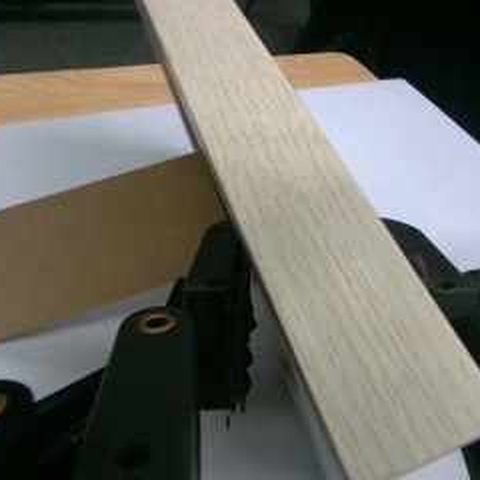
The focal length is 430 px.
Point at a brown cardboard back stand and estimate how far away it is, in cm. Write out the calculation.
Pixel: (47, 261)
Opposite edges: (37, 200), (71, 315)
Size in the image = sqrt((71 - 37)^2 + (315 - 200)^2) = 120 px
True size: about 5.9 cm
Distance = focal length * true size / size in the image = 430 * 5.9 / 120 = 21.1 cm
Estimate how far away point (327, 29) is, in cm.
148.0
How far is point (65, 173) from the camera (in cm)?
30.6
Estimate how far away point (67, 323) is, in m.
0.24
